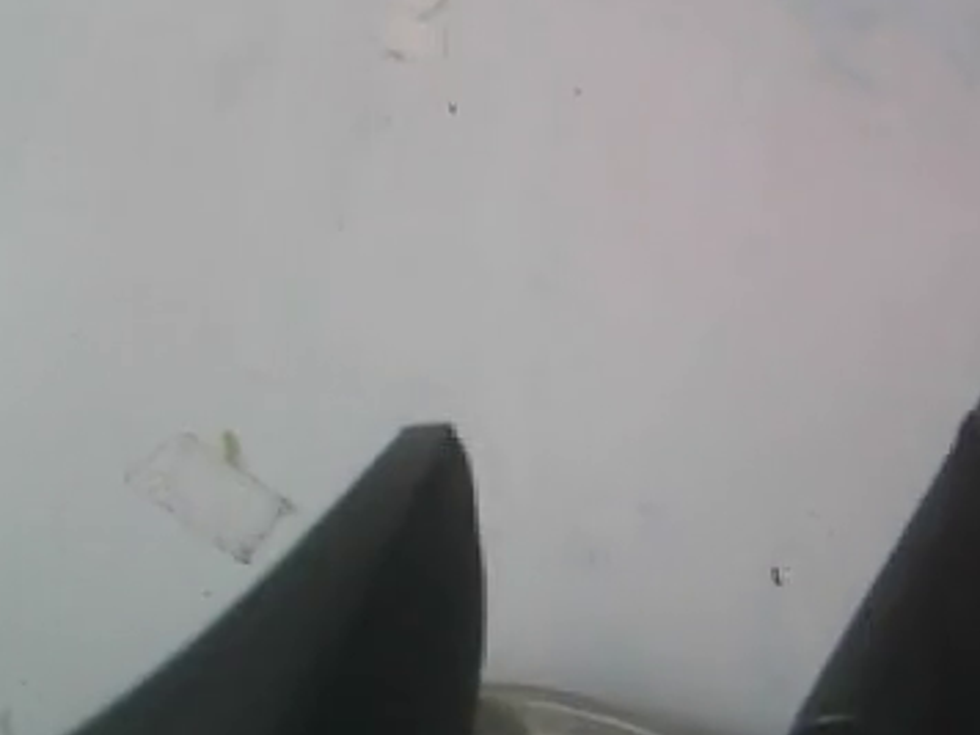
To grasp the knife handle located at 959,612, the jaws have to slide right.
